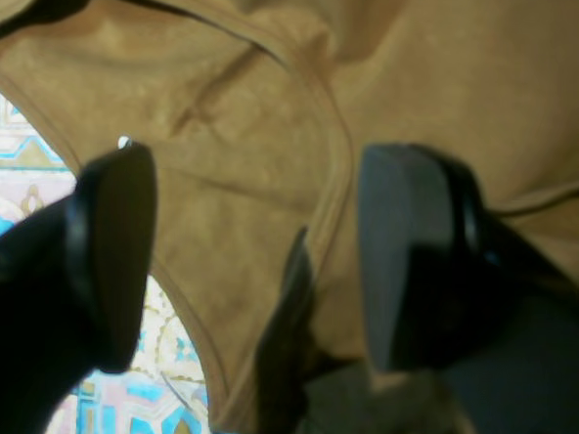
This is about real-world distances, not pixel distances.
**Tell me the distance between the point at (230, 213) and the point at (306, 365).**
Roughly 7.0 centimetres

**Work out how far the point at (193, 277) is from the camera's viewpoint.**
Roughly 22.9 centimetres

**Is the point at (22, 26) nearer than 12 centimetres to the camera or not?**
No

